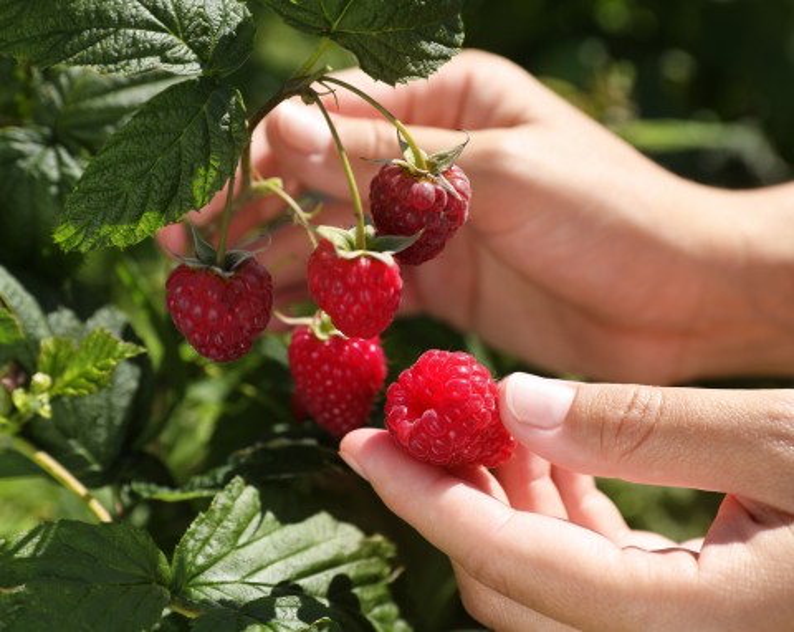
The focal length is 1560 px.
<question>Estimate the distance from the camera to the ripe red raspberry at column 447, row 412. In cm, please.</question>
<answer>28 centimeters</answer>
<question>Which object has the greater depth, pixel column 60, row 419 or pixel column 182, row 182?</question>
<answer>Pixel column 60, row 419</answer>
<question>In the actual world, the ripe red raspberry at column 447, row 412 is how far from pixel column 60, row 419? In cm, please.</question>
<answer>8 centimeters</answer>
<question>When you look at this photo, can you tell me which of the two, pixel column 364, row 358 or pixel column 194, row 22, is positioned farther away from the camera that took it?</question>
<answer>Pixel column 364, row 358</answer>
<question>Length of the straight line joining pixel column 194, row 22 and pixel column 364, row 358? In cm, please.</question>
<answer>9 centimeters</answer>
